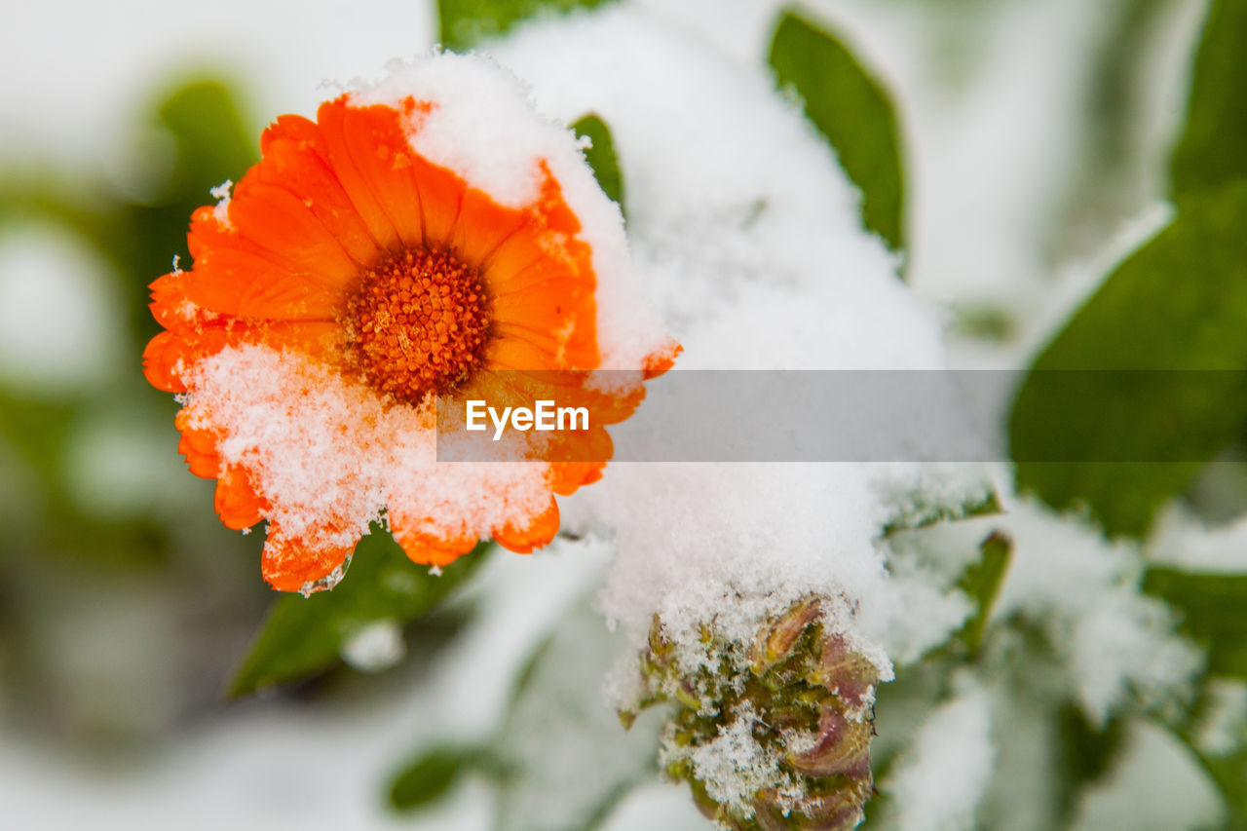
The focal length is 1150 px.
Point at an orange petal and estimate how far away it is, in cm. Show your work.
Location: (259, 288)
Opposite edges: (188, 272), (343, 305)
Span in pixels = √((343 − 188)² + (305 − 272)²) = 158 px
Real span ≈ 1.7 cm
Depth = focal length × real span / span in pixels = 1150 × 1.7 / 158 = 12.4 cm
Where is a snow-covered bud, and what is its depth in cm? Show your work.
Location: (766, 721)
Opposite edges: (649, 647), (873, 789)
Span in pixels = √((873 − 649)² + (789 − 647)²) = 265 px
Real span ≈ 2.7 cm
Depth = focal length × real span / span in pixels = 1150 × 2.7 / 265 = 11.7 cm
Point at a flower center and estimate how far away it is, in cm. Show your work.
Location: (418, 324)
Opposite edges: (383, 392), (453, 256)
Span in pixels = √((453 − 383)² + (392 − 256)²) = 153 px
Real span ≈ 1.8 cm
Depth = focal length × real span / span in pixels = 1150 × 1.8 / 153 = 13.5 cm
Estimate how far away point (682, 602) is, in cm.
12.2
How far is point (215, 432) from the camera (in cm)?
11.5
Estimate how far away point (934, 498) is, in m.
0.136
